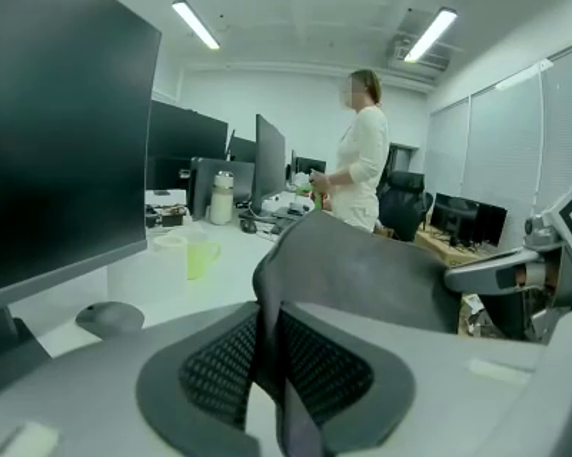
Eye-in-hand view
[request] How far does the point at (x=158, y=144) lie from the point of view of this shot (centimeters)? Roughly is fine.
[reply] 74 centimeters.
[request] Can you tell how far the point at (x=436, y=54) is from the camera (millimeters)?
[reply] 2422 millimeters.
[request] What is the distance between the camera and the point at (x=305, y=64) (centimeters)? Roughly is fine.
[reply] 322 centimeters.
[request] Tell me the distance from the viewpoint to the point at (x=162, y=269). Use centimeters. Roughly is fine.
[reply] 33 centimeters.
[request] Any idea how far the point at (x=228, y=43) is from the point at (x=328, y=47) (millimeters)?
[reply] 2017 millimeters.
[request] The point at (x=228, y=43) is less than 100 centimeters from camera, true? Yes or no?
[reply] No.
